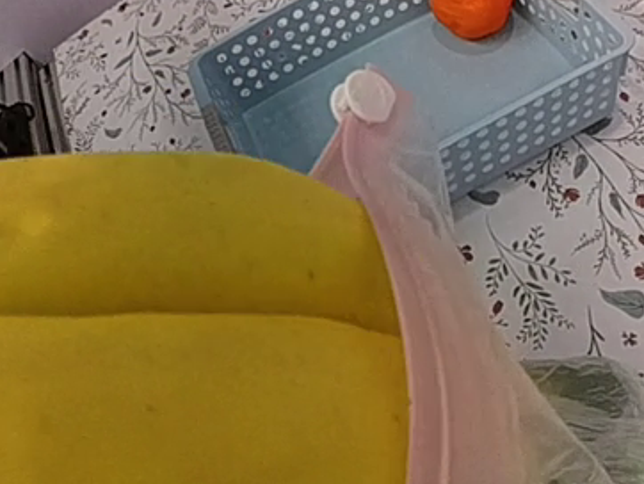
- estimated depth of the spot at column 116, row 25 (cm): 71
- estimated depth of the spot at column 552, row 299 (cm): 39
- estimated depth of the spot at column 584, row 159 (cm): 42
- estimated depth of the spot at column 242, row 6 (cm): 64
- estimated depth of the spot at column 641, row 82 (cm): 44
